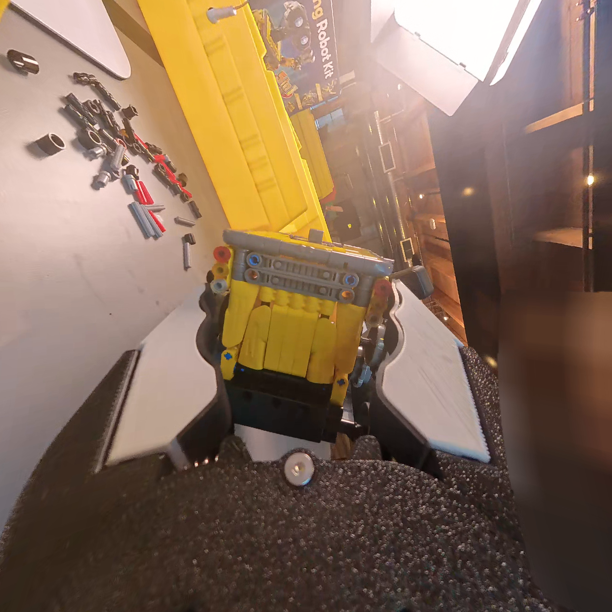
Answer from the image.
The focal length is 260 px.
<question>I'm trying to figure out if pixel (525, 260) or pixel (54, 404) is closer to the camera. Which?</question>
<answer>It looks like pixel (54, 404) is nearer.</answer>
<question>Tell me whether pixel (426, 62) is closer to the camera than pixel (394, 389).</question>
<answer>No</answer>
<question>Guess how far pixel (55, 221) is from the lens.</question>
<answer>It's about 4.8 in away.</answer>
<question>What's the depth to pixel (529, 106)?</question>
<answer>107.6 in.</answer>
